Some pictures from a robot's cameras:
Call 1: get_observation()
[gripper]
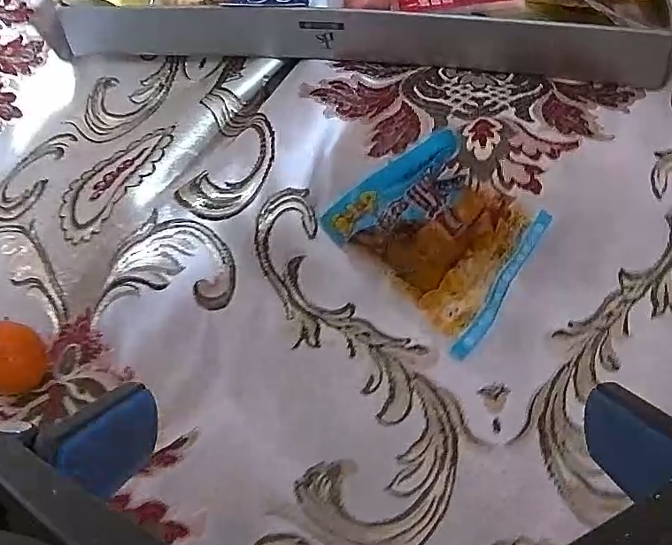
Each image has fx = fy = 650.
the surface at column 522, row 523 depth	8 inches.
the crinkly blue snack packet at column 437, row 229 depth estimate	11 inches.
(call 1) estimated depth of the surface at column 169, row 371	11 inches.
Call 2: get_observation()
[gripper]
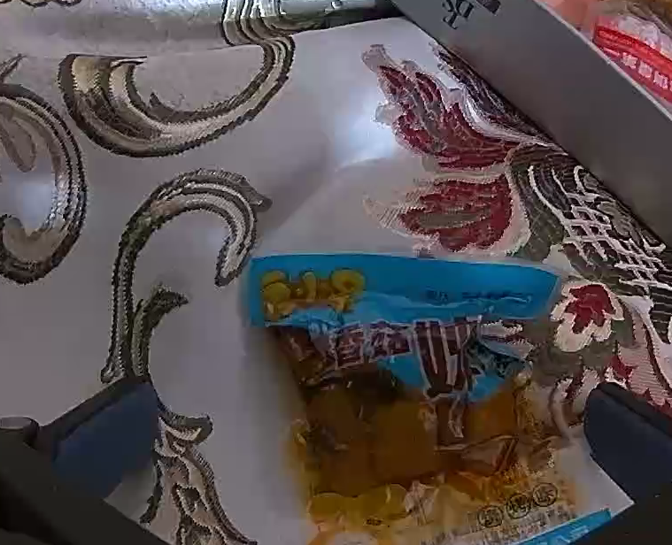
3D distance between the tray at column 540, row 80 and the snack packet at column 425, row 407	4 inches.
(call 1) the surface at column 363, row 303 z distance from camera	12 inches.
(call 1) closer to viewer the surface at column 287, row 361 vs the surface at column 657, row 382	The surface at column 657, row 382.
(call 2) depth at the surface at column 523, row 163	7 inches.
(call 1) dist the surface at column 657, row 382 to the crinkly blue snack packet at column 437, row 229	5 inches.
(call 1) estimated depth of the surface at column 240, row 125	13 inches.
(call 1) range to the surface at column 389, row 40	13 inches.
